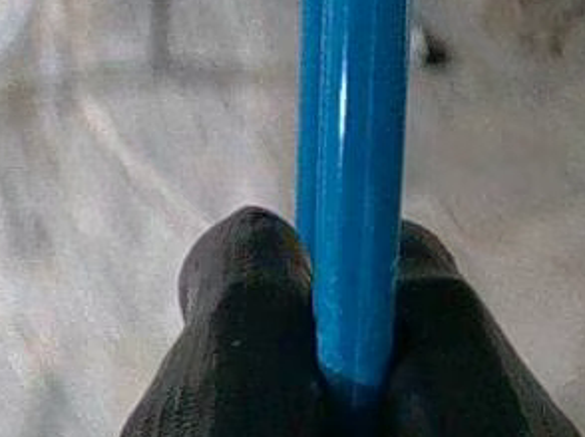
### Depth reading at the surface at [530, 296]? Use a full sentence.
Measured from the camera, the surface at [530, 296] is 78 cm away.

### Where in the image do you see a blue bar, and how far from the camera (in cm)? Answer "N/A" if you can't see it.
[359, 50], 6 cm

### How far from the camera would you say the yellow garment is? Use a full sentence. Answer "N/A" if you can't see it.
N/A

